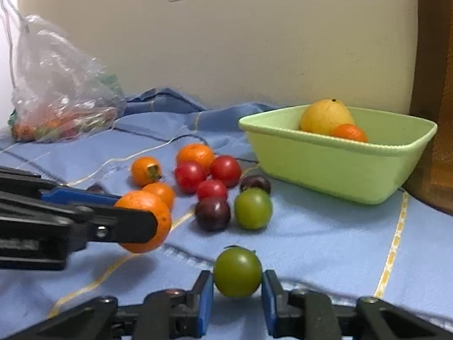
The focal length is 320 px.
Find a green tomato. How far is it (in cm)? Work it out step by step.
Location: (237, 272)
Edge pixels: (235, 298), (240, 246)
Span in the image = √((240 - 235)² + (298 - 246)²) = 52 px
Real span ≈ 2.4 cm
Distance from the camera = focal length · real span / span in the image = 320 · 2.4 / 52 = 14.8 cm
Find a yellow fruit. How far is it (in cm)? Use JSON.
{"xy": [325, 116], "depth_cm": 32.9}
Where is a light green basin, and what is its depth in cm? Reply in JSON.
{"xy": [328, 168], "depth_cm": 24.5}
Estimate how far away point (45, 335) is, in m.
0.062
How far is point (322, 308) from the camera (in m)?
0.087
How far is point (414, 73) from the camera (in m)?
0.306
